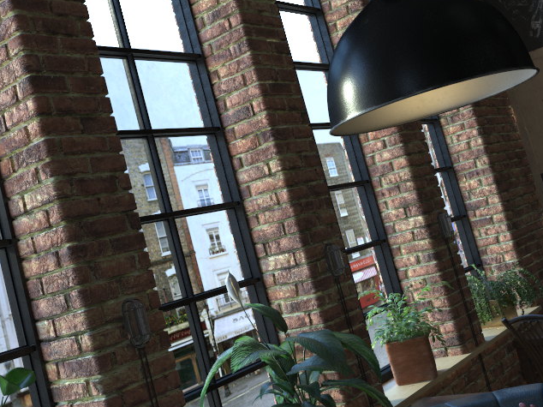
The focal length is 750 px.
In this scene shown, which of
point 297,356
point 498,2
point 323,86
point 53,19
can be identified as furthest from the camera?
point 498,2

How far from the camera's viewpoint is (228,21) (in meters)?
3.27

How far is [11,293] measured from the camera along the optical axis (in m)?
2.31

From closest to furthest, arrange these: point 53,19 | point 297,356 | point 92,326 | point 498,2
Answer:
1. point 92,326
2. point 53,19
3. point 297,356
4. point 498,2

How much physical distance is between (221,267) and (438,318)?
5.05 ft

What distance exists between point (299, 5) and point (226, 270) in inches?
68.5

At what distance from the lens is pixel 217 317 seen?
10.1 ft

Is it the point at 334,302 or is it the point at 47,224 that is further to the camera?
the point at 334,302

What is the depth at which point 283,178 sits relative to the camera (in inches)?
126

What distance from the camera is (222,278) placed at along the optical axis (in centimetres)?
315

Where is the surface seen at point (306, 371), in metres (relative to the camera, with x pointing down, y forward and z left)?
(0.64, 2.92, -0.13)

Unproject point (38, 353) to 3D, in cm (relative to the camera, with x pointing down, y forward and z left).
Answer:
(47, 229, 72)

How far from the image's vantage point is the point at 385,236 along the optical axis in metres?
4.30

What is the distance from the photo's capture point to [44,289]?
7.42 ft

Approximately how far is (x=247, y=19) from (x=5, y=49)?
50.1 inches

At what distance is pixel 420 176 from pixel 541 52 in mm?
2045

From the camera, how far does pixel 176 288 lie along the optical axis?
2.92 m

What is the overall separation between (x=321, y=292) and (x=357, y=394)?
0.44 metres

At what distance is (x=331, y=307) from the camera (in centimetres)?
323

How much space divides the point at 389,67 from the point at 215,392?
163cm

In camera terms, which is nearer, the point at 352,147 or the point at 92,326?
the point at 92,326

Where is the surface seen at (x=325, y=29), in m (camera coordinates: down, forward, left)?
(-1.00, 4.37, -0.30)
